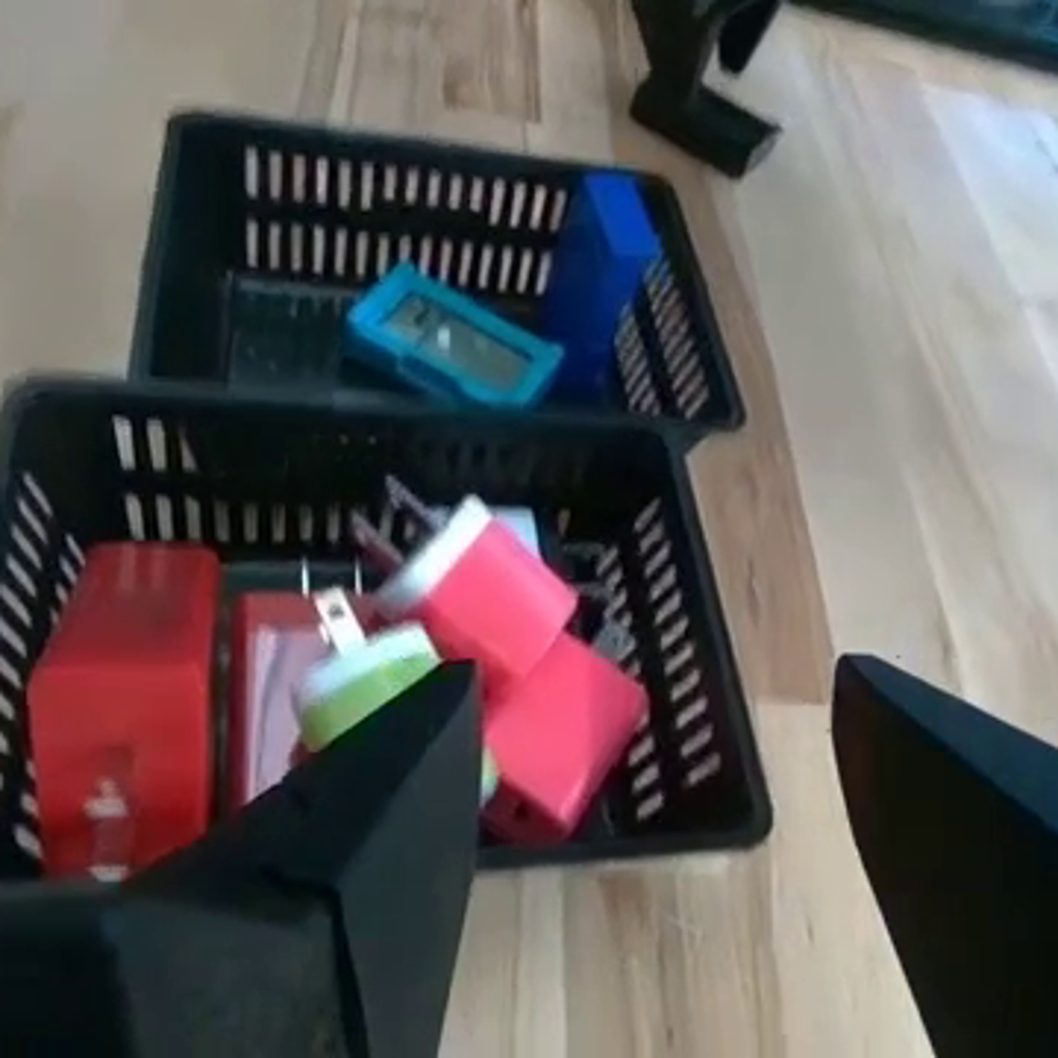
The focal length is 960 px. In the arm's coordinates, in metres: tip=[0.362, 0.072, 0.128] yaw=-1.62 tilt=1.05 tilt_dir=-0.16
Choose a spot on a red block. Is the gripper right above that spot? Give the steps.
Red block: at (119, 677)
Spot straight below the gripper: (514, 980)
Gap right in the image ≈ -0.079 m
Gap up in the image ≈ 0.027 m
Image right, in the arm's axes = (cos(yaw), sin(yaw)) = (cos(-1.62), sin(-1.62)) = (-0.049, -0.999)
Image up, in the arm's axes = (-sin(yaw), cos(yaw)) = (0.999, -0.049)
Move = gap right × image right + gap up × image up = -0.079 × (-0.049, -0.999) + 0.027 × (0.999, -0.049) = (0.031, 0.078) m
Goal = tip + move = (0.362, 0.072) + (0.031, 0.078) = (0.393, 0.150) m
Length of the move = √(0.031² + 0.078²) = 0.084 m
Lined up (within 0.02 m)? 0.084 ≥ 0.02, so no
